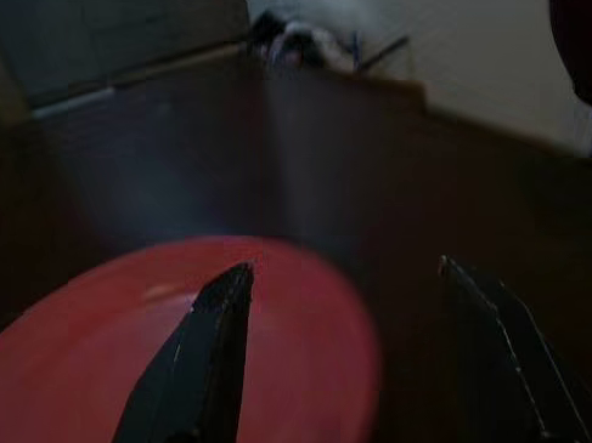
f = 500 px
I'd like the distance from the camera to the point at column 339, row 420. roughly 20.1 cm
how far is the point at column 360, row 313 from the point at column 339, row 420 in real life roughly 5.4 cm
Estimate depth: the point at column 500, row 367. roughly 7.8 cm
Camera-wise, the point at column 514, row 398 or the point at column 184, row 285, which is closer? the point at column 514, row 398
